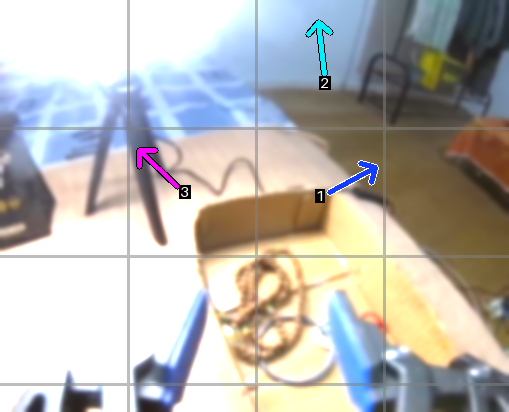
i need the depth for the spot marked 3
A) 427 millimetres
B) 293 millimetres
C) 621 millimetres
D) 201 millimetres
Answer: B
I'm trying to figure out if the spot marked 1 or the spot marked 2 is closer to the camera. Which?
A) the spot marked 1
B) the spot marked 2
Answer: A
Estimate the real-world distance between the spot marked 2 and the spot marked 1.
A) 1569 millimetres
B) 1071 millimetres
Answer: B
